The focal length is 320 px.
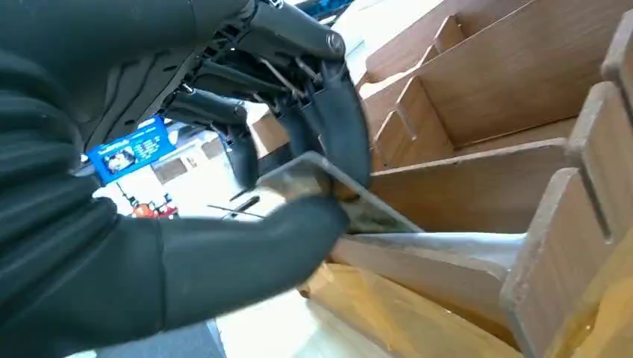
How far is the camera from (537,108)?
0.542 feet

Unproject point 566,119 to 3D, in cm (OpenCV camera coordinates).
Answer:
(12.5, -3.1, 16.2)

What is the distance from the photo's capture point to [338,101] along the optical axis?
0.123 meters

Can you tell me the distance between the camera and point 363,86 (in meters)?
0.291

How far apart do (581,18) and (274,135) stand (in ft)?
3.348

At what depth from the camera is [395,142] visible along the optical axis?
0.182 m

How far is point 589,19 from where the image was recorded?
0.132 metres

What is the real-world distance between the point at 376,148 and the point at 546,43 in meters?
0.092

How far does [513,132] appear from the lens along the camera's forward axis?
0.179m

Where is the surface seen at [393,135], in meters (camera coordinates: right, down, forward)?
(0.040, -0.026, 0.181)

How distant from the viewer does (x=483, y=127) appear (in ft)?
0.620

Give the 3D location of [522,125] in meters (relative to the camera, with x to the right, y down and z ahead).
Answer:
(0.110, -0.030, 0.175)

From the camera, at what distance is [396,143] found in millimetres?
182

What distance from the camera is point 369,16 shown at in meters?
0.497
